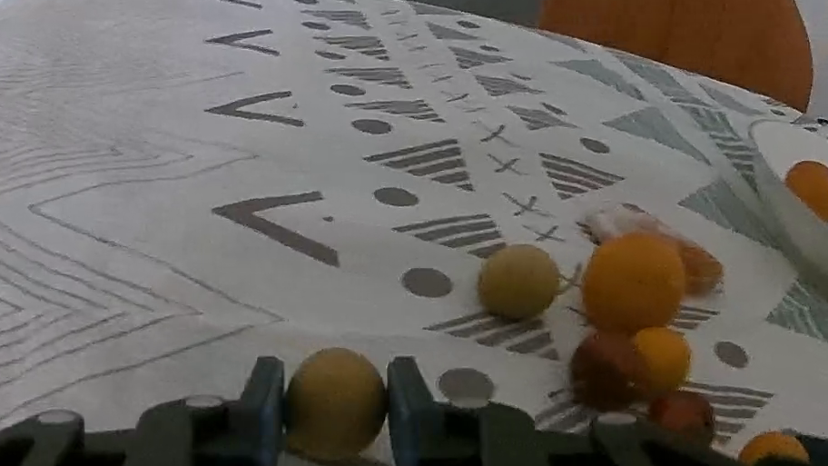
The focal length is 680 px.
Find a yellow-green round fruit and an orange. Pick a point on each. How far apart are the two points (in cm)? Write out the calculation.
Yellow-green round fruit: at (338, 391), depth ≈ 13.1 cm
Orange: at (635, 277), depth ≈ 21.8 cm
Offset across the image ≈ 10.4 cm
Depth offset = 21.8 - 13.1 = 8.7 cm
Total distance = √(offset across the image² + depth offset²) = √(10.4² + 8.7²) = 13.6 cm
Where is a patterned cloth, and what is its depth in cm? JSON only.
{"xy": [146, 183], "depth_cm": 24.2}
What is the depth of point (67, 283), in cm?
19.2
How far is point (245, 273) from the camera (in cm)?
21.4
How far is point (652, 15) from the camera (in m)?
0.789
